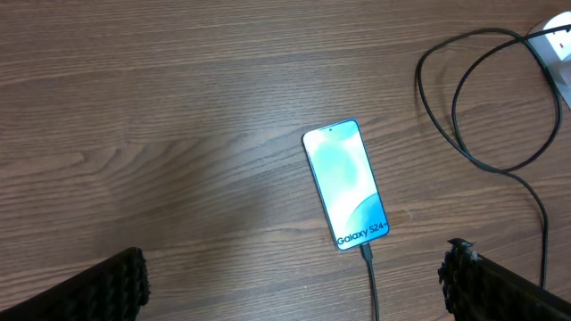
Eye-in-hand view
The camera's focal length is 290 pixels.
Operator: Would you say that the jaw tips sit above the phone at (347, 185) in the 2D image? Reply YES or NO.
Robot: NO
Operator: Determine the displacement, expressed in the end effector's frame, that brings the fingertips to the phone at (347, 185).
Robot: right: 78 mm, down: 120 mm and forward: 249 mm
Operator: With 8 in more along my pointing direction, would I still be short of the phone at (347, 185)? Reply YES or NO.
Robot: YES
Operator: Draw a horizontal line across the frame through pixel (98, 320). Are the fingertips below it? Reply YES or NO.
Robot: NO
